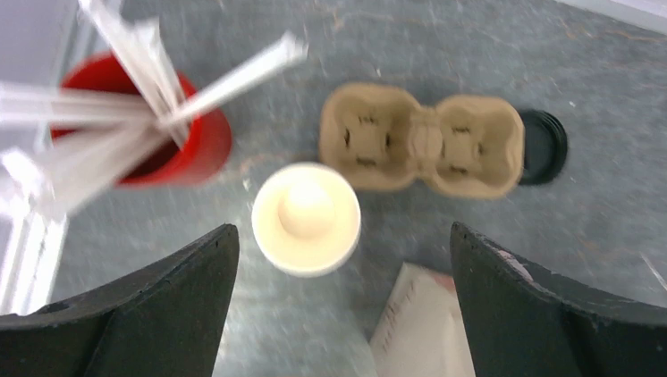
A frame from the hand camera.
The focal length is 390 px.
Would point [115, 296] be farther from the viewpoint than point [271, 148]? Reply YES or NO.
NO.
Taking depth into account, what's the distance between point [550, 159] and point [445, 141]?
I get 14.2 centimeters.
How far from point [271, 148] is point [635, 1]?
Around 49.8 centimeters.
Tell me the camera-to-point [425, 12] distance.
46.6 centimeters, roughly.
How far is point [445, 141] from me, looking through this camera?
Roughly 43.5 centimeters from the viewpoint.
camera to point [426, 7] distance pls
46.6 centimeters, roughly.
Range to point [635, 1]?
I'd say 47.3 centimeters.
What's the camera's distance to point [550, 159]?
Around 46.3 centimeters.
